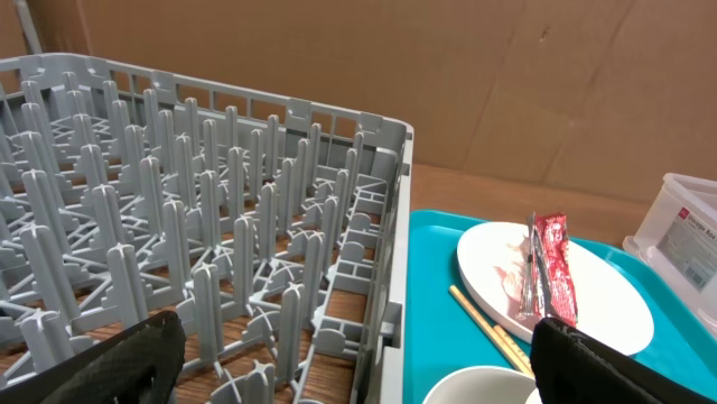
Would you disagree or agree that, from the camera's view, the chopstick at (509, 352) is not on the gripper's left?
agree

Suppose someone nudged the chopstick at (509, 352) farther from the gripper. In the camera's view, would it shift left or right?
right

